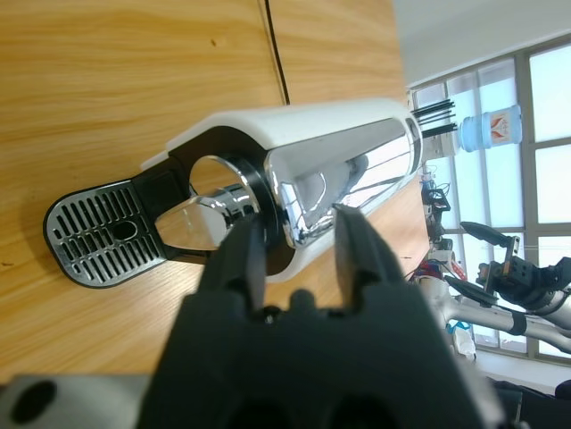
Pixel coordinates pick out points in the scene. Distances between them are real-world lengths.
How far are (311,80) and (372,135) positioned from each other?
1.188ft

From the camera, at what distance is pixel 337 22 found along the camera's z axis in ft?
1.786

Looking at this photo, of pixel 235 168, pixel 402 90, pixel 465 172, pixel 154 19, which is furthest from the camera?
pixel 465 172

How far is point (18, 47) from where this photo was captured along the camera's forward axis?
20.1 cm

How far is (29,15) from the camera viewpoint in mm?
205

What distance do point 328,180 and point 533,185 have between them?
9.312ft

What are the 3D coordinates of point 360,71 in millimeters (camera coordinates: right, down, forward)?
(162, -374, 617)

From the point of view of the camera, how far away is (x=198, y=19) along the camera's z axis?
0.320m

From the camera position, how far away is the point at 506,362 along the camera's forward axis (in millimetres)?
2765

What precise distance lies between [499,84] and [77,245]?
2.781 metres

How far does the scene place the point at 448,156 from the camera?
2408mm

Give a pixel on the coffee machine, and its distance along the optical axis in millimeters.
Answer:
(294, 179), 129 millimeters

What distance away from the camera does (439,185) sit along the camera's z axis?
2.557 metres

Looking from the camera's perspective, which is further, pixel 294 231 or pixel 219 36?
pixel 219 36

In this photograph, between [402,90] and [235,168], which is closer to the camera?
[235,168]

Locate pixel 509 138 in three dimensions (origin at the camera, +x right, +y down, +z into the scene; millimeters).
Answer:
(1735, -735, 2078)

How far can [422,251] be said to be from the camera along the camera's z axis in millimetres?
936

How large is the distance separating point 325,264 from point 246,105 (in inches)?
12.06
